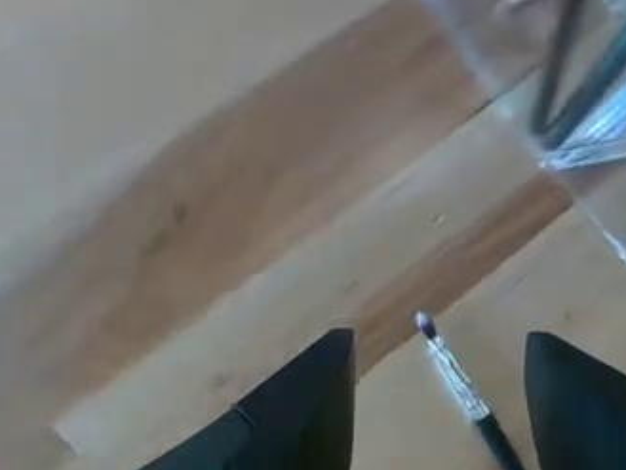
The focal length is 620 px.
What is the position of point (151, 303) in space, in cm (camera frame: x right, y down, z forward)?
(-4.4, 1.9, 17.6)

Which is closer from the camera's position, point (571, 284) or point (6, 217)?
point (6, 217)

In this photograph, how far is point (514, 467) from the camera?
0.630ft

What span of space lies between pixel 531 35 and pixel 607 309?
0.313 feet

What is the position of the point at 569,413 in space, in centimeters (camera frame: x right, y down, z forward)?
(3.6, 2.5, 8.1)

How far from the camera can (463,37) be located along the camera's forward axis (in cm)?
19.0

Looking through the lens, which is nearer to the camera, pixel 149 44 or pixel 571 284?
pixel 149 44

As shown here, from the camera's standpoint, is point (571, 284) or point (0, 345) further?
point (571, 284)

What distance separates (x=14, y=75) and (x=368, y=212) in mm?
100

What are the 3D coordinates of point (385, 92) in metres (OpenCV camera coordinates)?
(0.022, -0.043, 0.186)

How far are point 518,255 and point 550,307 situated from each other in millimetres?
21

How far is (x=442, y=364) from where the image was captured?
0.19m

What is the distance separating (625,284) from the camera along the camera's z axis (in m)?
0.20

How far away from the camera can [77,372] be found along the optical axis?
0.17 m

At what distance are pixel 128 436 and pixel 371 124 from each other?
0.369 ft

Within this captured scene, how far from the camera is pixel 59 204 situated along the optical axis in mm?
172

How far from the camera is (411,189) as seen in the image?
18.8 cm

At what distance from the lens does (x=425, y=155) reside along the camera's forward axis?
18.9cm

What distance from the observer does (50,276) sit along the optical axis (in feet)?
0.56

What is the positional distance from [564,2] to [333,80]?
0.272 ft
